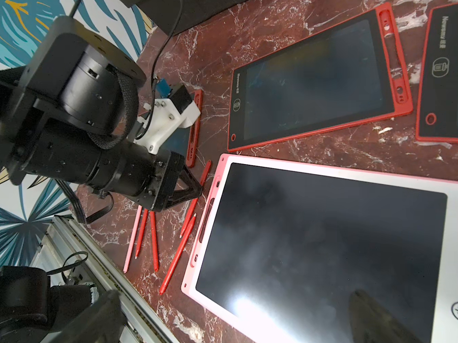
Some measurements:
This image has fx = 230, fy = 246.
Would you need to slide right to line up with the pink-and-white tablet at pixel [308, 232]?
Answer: yes
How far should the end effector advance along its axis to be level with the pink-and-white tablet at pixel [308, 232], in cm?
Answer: approximately 13.1 cm
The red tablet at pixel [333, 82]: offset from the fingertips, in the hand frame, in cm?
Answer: 12.1 cm to the right, 5.2 cm up, 23.8 cm forward
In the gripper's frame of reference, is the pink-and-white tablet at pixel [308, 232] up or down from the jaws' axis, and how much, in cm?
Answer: 7.8 cm down
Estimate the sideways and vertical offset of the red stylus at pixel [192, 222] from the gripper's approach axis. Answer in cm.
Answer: 6.3 cm to the left, 12.8 cm down
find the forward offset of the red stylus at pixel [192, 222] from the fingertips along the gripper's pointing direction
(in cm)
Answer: approximately 20.9 cm
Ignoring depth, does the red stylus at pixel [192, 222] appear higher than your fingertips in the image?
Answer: yes
